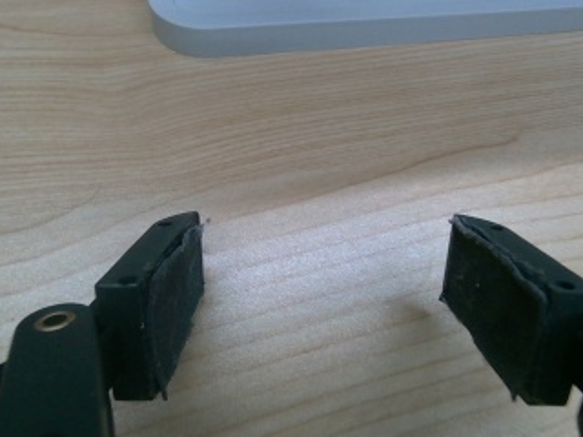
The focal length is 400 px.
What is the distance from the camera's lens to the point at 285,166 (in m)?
0.131

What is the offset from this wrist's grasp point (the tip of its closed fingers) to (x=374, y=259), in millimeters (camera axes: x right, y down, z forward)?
(16, 5, 3)

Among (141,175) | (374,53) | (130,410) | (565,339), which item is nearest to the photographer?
(565,339)

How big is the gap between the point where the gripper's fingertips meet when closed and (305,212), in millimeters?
14

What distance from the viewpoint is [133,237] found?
0.370ft

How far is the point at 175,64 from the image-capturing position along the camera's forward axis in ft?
0.494

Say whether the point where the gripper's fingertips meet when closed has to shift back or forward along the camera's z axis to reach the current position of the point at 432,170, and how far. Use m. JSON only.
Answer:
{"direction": "forward", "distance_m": 0.023}

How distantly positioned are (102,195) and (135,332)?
0.226ft

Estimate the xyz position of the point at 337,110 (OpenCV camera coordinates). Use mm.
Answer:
(17, -40, 147)

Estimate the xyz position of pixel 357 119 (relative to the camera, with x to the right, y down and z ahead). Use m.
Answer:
(0.024, -0.037, 0.146)

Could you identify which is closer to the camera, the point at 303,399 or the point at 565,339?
the point at 565,339

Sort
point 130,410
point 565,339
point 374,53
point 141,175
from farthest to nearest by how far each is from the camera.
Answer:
1. point 374,53
2. point 141,175
3. point 130,410
4. point 565,339

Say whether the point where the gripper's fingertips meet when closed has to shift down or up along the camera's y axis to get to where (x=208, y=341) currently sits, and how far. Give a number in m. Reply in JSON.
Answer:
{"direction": "down", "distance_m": 0.024}

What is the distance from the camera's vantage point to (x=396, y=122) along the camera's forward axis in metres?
0.147

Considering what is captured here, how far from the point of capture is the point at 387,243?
120mm

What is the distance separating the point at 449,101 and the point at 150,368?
144 millimetres

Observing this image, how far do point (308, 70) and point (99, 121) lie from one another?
80 mm

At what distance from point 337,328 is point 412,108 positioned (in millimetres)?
92

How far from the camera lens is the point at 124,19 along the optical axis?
16.2 centimetres

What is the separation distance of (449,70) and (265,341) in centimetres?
13.6

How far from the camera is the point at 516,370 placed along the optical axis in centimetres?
7.2

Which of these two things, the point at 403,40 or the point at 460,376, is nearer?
the point at 460,376

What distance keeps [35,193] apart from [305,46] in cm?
11.1

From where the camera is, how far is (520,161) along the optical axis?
144 millimetres

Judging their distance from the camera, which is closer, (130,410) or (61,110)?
(130,410)

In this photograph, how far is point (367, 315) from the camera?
0.108 meters

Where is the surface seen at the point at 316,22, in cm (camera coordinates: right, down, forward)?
(1.0, -7.7, 15.5)
